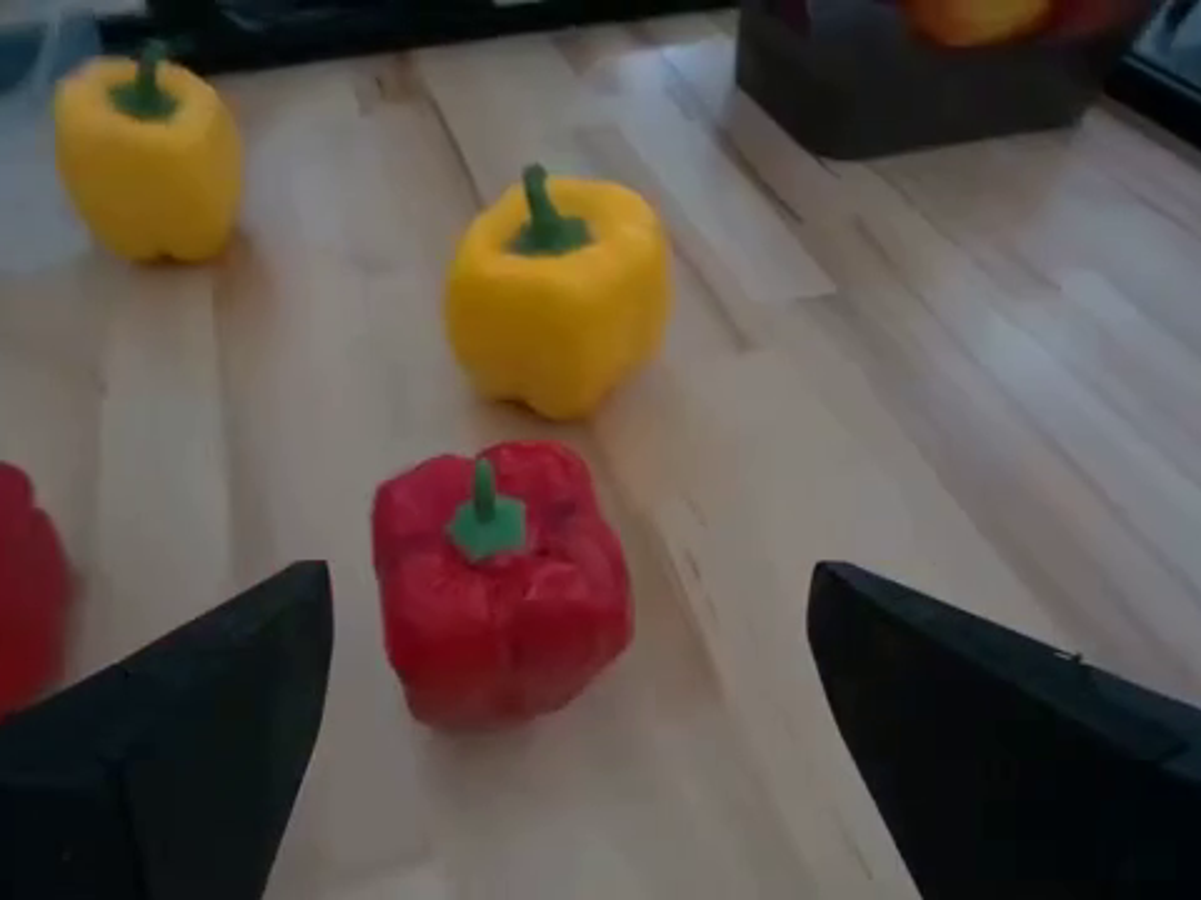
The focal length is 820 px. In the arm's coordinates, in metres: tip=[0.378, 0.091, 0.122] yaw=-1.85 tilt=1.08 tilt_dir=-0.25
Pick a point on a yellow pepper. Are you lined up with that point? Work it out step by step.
Yellow pepper: pixel (559, 291)
Where the gripper would land if lowered straight down: (570, 867)
Gap right in the image ≈ 0.004 m
Gap up in the image ≈ 0.151 m
Image right, in the arm's axes = (cos(yaw), sin(yaw)) = (cos(-1.85), sin(-1.85)) = (-0.276, -0.961)
Image up, in the arm's axes = (-sin(yaw), cos(yaw)) = (0.961, -0.276)
Move = gap right · image right + gap up · image up = 0.004 · (-0.276, -0.961) + 0.151 · (0.961, -0.276) = (0.144, -0.046) m
Target = tip + move = (0.378, 0.091) + (0.144, -0.046) = (0.522, 0.045) m
Length of the move = √(0.144² + (-0.046)²) = 0.151 m
Lined up (within 0.02 m)? 0.151 ≥ 0.02, so no
